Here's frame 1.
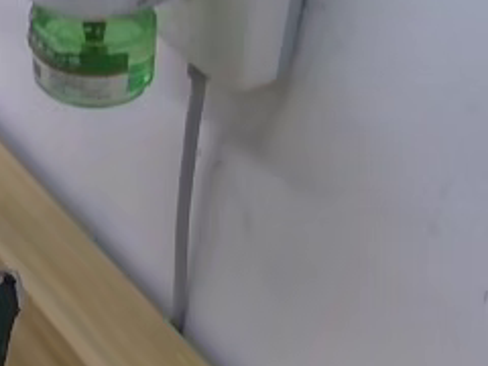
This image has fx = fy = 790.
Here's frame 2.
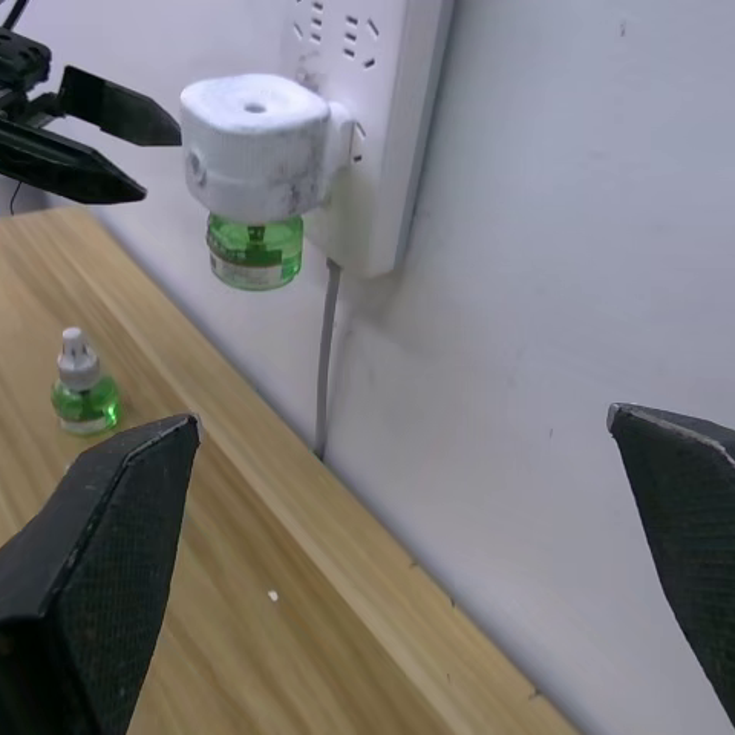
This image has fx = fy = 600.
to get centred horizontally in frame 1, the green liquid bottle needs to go right.
